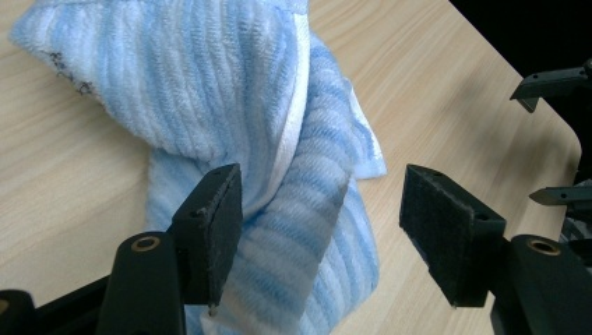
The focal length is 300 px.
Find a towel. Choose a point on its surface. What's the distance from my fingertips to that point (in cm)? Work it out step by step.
Where the fingertips would meet: at (321, 187), depth ≈ 11.4 cm
Towel: at (208, 91), depth ≈ 12.7 cm
Ahead = object depth − fingertip depth = 12.7 − 11.4 = 1.3 cm
Right of the fingertips ≈ -4.6 cm
Down from the fingertips ≈ -3.9 cm
Total distance = √(ahead² + right² + down²) = √(1.3² + (-4.6)² + (-3.9)²) = 6.2 cm
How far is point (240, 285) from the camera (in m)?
0.09
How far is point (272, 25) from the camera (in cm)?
11.7
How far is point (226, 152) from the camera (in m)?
0.14
